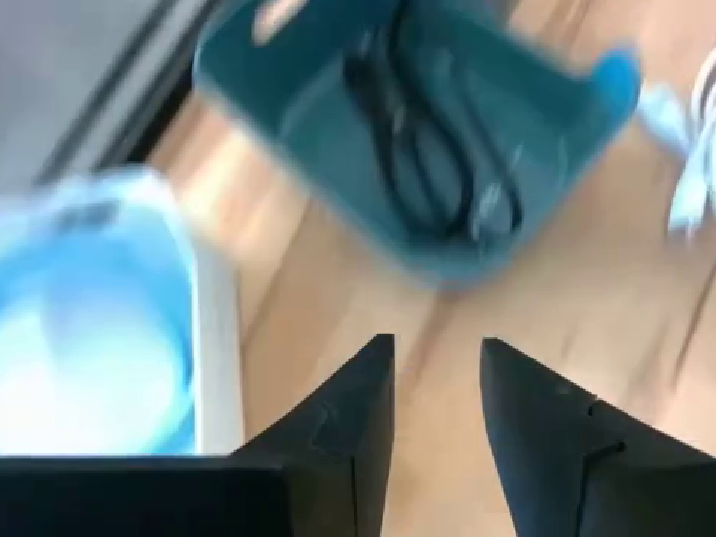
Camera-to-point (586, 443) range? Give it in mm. Roughly 59 millimetres
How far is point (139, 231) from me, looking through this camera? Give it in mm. Roughly 269 millimetres
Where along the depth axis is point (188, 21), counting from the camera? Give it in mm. Roughly 392 millimetres
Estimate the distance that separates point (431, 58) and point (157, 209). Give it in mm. Roughly 201 millimetres
